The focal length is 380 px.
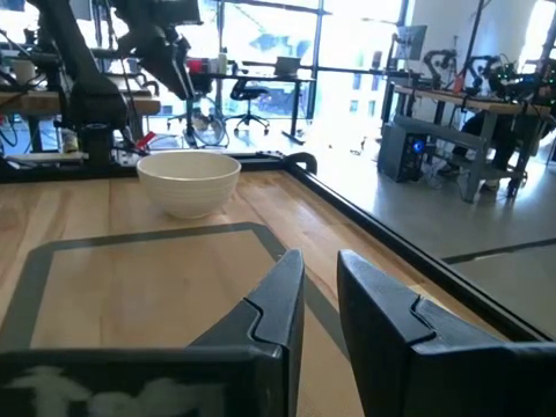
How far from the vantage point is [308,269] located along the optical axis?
0.453 m

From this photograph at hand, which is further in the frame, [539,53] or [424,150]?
[539,53]

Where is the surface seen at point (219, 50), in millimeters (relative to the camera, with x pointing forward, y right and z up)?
(4288, -664, 1807)

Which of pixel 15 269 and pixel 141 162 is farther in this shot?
pixel 141 162

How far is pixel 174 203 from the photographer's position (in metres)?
0.533

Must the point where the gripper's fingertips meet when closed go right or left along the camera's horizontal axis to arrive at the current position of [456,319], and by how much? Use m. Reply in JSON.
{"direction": "right", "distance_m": 0.017}

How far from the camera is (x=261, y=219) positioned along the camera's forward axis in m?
0.576

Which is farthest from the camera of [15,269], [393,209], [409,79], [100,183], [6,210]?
[409,79]

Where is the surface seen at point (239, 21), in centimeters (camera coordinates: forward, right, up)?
(426.0, -43.8, 213.3)

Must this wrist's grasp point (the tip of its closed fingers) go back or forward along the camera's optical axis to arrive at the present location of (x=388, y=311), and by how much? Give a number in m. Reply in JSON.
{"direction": "back", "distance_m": 0.040}

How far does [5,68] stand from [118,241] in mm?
1639

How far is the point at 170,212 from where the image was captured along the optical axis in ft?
1.819

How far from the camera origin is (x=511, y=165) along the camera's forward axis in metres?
3.369

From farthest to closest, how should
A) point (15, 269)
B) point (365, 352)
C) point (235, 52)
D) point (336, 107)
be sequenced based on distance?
point (336, 107)
point (235, 52)
point (15, 269)
point (365, 352)

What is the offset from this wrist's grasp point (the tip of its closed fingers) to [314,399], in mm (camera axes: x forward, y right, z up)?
(173, 13, -126)

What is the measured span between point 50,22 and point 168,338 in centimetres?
59.9

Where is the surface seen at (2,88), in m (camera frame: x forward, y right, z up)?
(1.507, -1.087, 0.474)

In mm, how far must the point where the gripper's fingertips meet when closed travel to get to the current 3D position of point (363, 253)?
405

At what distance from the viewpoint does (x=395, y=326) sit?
64 millimetres

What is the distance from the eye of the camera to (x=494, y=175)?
10.303 ft

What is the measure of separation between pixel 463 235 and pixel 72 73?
2.499 meters

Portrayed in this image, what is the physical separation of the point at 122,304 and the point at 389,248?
341 mm

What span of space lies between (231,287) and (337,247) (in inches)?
6.76

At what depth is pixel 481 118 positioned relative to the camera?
314.1 cm

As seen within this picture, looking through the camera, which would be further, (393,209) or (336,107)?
(336,107)

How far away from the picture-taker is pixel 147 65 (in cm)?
52.1

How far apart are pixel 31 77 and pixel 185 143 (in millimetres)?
1977
